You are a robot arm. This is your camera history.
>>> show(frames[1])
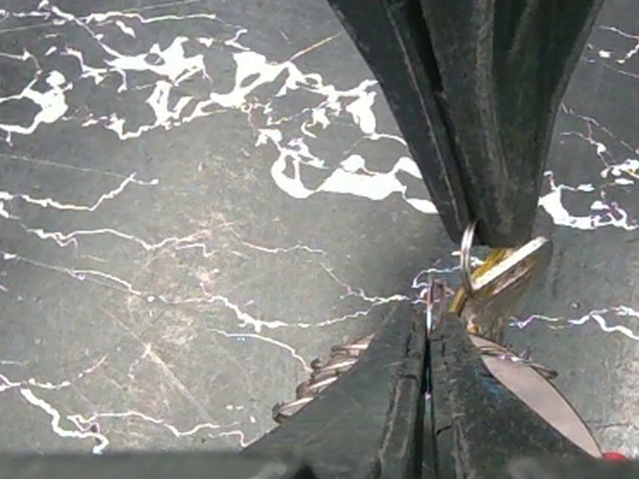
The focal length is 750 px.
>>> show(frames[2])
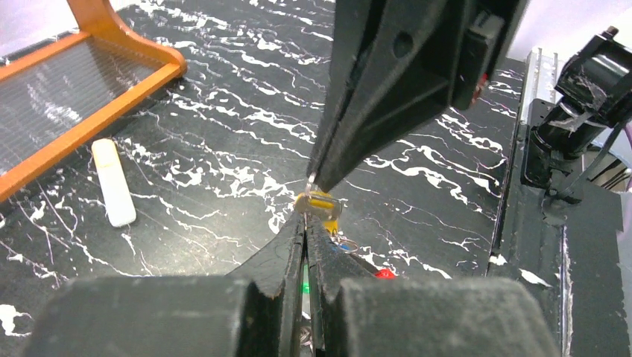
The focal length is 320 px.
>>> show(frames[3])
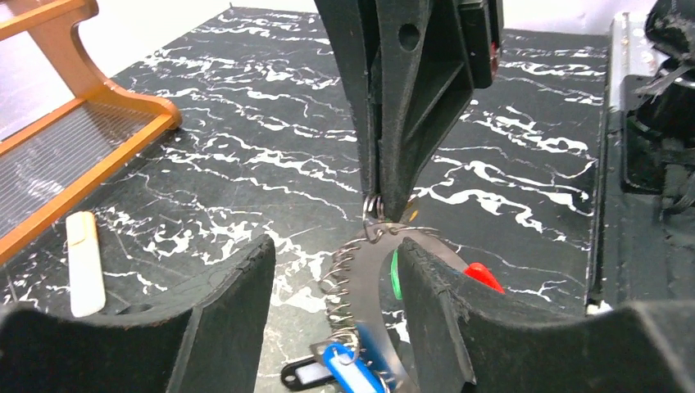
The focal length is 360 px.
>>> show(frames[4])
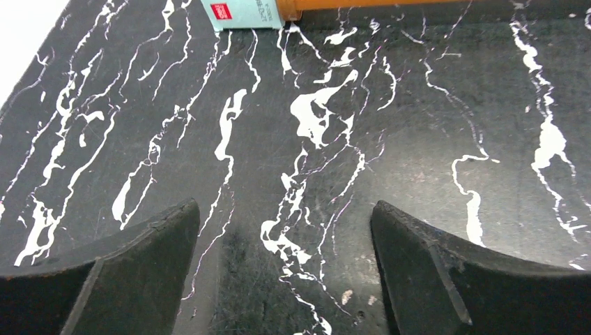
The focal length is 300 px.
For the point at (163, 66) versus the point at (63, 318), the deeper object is the point at (163, 66).
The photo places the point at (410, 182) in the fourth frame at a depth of 0.157 metres.
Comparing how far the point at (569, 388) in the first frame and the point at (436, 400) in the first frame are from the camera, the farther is the point at (569, 388) in the first frame.
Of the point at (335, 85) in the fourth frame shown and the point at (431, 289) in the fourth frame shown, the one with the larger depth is the point at (335, 85) in the fourth frame shown.
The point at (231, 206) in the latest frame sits 0.171 metres from the camera.
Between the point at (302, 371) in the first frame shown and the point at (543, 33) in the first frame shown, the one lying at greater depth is the point at (302, 371) in the first frame shown.
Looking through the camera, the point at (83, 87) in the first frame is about 0.324 metres away.
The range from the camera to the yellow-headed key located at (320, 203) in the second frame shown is 0.166 metres.
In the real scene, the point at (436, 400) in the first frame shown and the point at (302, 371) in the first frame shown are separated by 0.167 metres, point to point.
